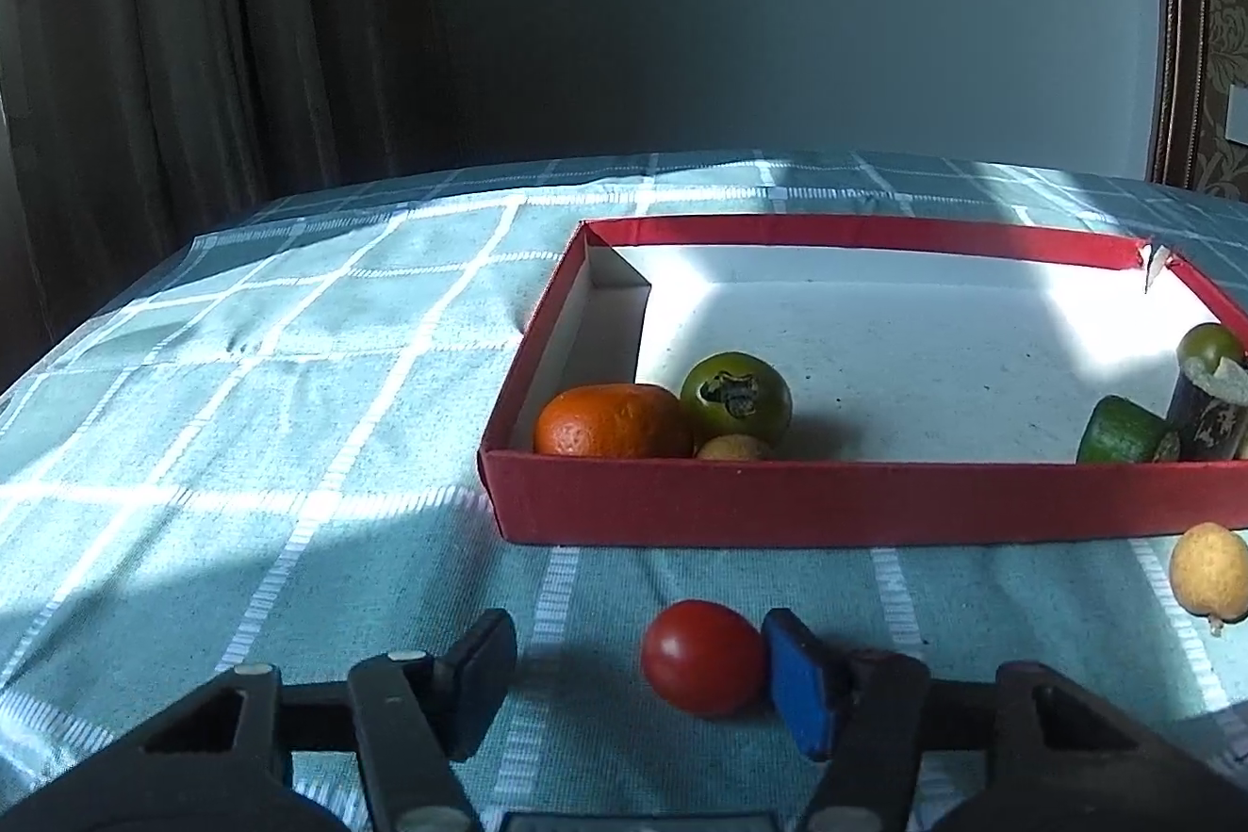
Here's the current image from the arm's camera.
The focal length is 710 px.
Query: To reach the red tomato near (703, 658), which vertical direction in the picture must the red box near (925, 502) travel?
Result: Down
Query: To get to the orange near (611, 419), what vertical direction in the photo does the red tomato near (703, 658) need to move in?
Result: Up
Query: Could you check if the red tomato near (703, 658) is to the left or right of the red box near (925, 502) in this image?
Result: Left
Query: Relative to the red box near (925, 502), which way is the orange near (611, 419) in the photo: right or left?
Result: Left
